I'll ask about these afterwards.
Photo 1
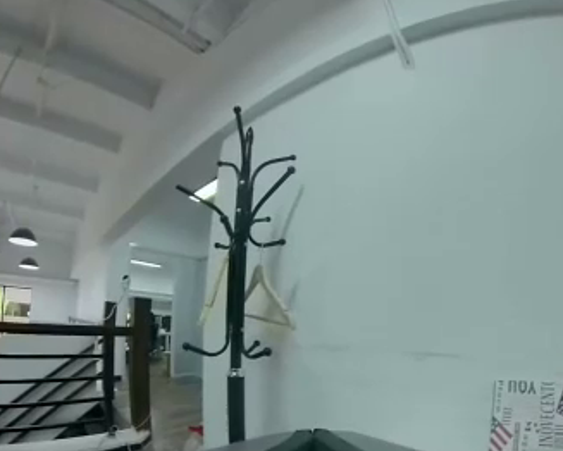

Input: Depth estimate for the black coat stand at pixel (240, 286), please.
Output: 0.72 meters
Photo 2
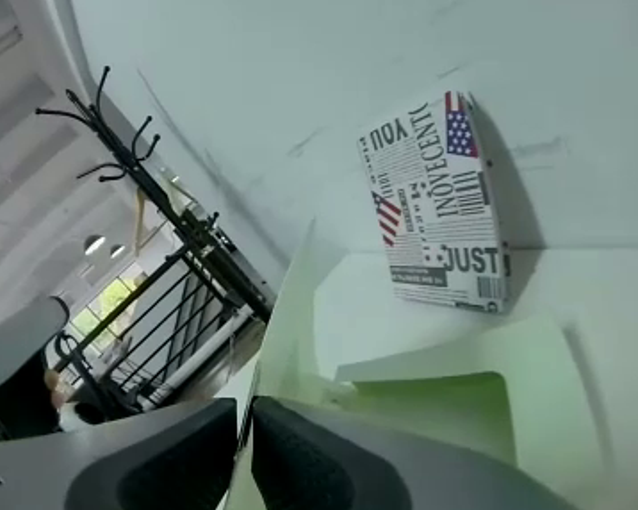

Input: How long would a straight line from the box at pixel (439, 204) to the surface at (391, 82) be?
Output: 0.17 meters
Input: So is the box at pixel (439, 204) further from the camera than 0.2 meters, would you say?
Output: Yep
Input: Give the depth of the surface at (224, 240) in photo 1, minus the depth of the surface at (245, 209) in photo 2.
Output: 0.23 meters
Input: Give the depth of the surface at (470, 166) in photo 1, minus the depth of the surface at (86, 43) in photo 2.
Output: -0.15 meters
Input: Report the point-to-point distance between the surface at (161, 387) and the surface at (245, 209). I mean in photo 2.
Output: 2.23 meters
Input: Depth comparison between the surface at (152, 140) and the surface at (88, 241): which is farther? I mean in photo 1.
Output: The surface at (88, 241)
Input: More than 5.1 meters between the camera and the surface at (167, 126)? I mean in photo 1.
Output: Nope
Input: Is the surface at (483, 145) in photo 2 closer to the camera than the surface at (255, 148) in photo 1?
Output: Yep
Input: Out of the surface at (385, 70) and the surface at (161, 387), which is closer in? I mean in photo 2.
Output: The surface at (385, 70)
